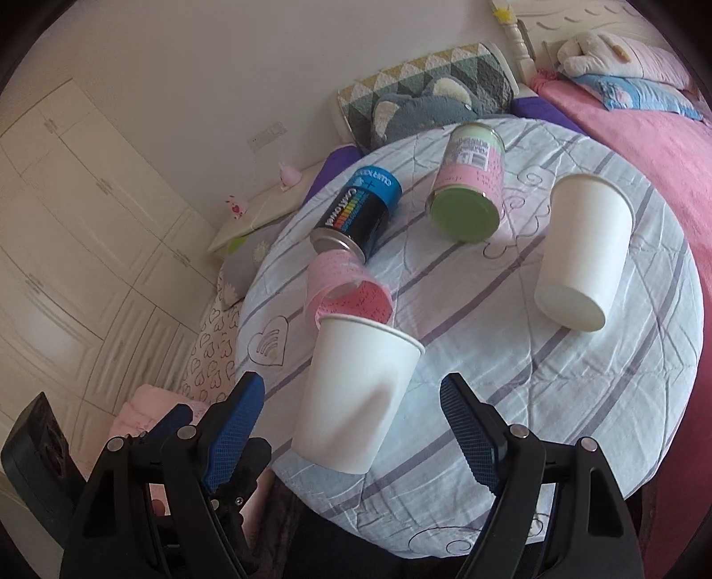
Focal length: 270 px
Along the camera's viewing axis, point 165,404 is 83 centimeters out.
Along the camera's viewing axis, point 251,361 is 30 centimeters out.
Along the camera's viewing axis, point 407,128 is 77 centimeters out.
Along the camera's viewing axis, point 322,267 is 23 centimeters out.
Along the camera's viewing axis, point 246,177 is 149 centimeters out.
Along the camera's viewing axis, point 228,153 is 135 centimeters out.
